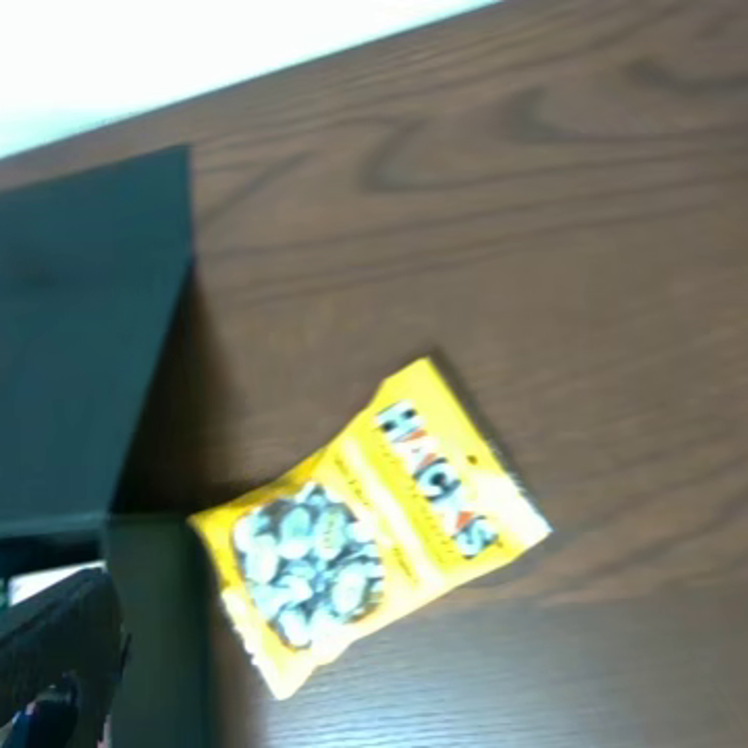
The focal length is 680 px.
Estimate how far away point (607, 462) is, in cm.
34.9
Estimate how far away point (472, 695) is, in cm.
34.5
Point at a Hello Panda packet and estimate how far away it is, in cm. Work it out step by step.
Position in the image: (399, 516)
Opposite edges: (233, 622), (488, 442)
Span in pixels = sqrt((488 - 233)**2 + (622 - 442)**2) = 312 px
Physical span ~ 16.8 cm
Depth = focal length * physical span / span in pixels = 680 * 16.8 / 312 = 36.6 cm
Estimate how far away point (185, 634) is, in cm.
36.5
